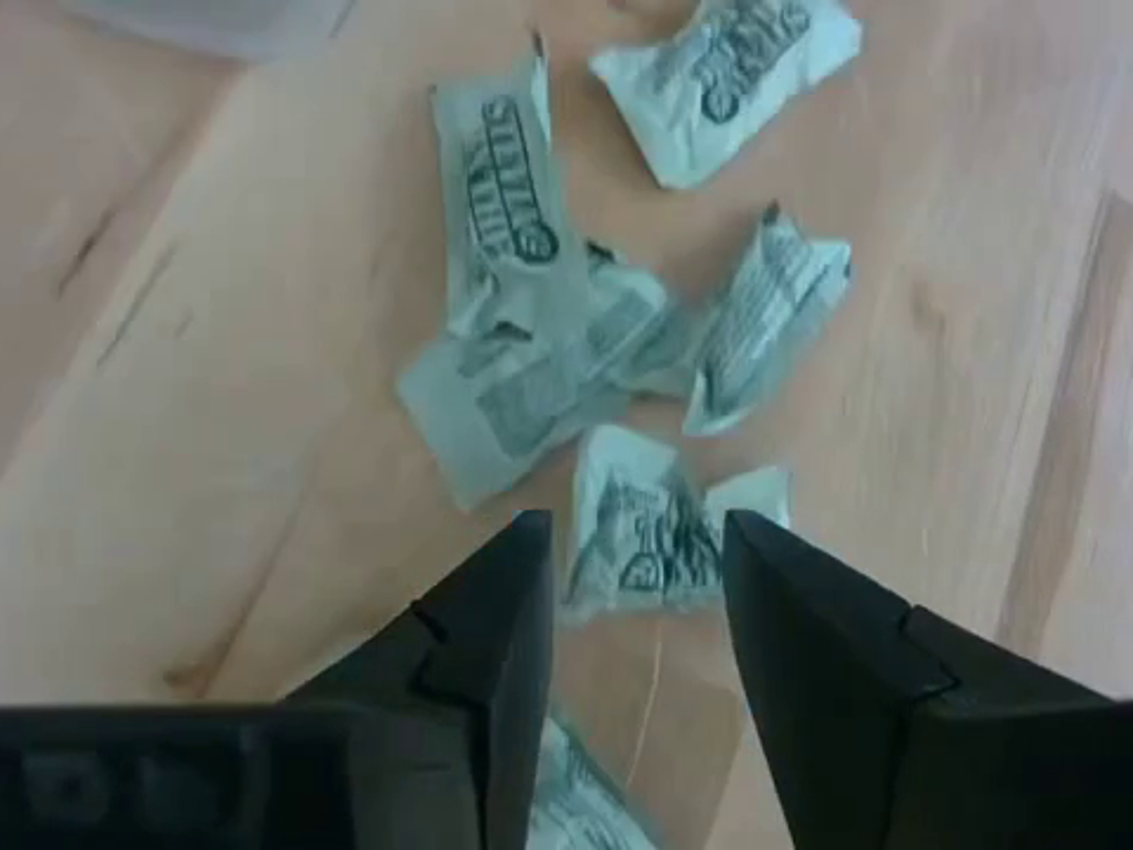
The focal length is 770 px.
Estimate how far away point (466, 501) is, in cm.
13.7
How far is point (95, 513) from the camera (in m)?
0.13
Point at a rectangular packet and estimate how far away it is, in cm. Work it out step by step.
Location: (789, 284)
Endpoints: (716, 311), (799, 356)
Apparent size = √((799 - 716)² + (356 - 311)²) = 94 px
Physical size ≈ 1.8 cm
Depth = focal length · physical size / apparent size = 770 · 1.8 / 94 = 14.7 cm
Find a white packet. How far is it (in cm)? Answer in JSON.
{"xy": [647, 522], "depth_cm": 12.7}
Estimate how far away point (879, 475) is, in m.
0.15
